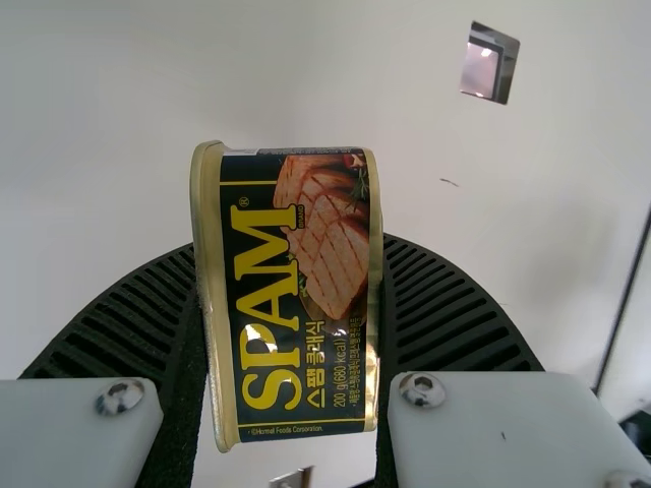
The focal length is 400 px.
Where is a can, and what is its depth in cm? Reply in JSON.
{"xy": [288, 219], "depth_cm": 10.1}
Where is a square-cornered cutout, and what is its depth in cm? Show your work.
Location: (491, 50)
Edges: (481, 96), (497, 31)
Size in pixels = sqrt((497 - 481)^2 + (96 - 31)^2) = 67 px
True size ≈ 5.0 cm
Depth = focal length * true size / size in pixels = 400 * 5.0 / 67 = 29.9 cm
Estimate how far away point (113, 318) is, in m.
0.092
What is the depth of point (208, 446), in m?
0.271
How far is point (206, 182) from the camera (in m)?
0.098
